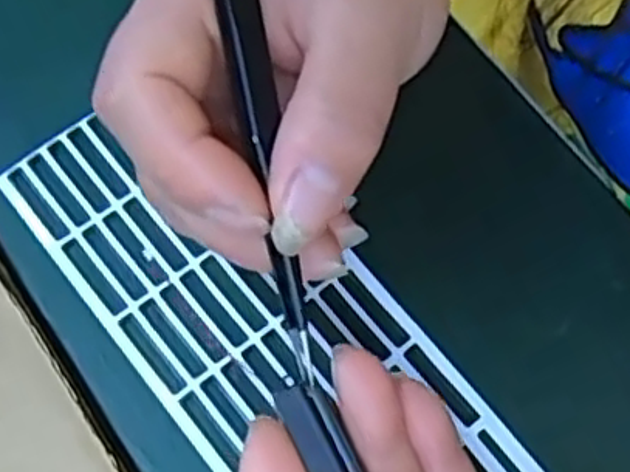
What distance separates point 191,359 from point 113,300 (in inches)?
1.10

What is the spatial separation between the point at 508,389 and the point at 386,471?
69 millimetres

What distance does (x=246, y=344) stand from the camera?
25.4cm

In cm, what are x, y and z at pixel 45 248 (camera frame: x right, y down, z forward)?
(-7.7, 0.4, 26.2)

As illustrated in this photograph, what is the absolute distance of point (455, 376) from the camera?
0.253 meters

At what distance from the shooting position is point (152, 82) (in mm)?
189

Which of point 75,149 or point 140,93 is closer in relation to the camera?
point 140,93

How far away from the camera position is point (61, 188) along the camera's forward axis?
269mm

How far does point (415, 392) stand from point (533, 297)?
0.066 metres

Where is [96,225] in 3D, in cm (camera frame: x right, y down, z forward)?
(-6.3, -0.3, 26.5)

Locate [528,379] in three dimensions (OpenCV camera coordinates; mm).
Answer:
(61, 41, 264)

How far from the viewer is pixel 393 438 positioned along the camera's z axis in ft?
0.684

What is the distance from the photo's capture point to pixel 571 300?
26.8cm

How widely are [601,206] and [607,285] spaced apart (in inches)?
0.97

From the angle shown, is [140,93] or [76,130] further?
[76,130]

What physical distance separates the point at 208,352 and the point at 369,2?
105 mm

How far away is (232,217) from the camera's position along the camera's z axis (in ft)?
0.636

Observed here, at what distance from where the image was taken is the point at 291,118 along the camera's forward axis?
0.644ft

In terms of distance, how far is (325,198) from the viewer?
0.640 feet

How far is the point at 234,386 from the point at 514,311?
8.5cm
